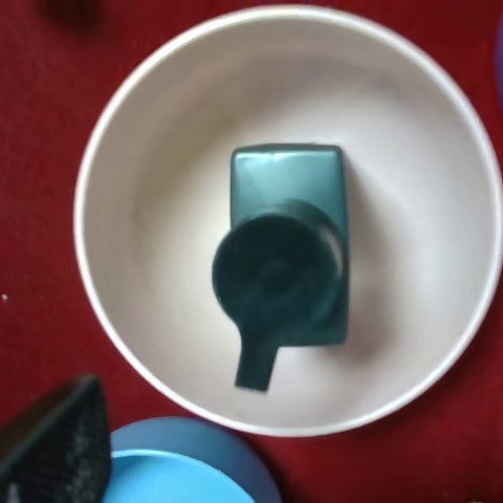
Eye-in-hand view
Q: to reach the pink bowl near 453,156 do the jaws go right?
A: yes
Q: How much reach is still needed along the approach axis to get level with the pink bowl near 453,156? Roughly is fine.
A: 0.14 meters
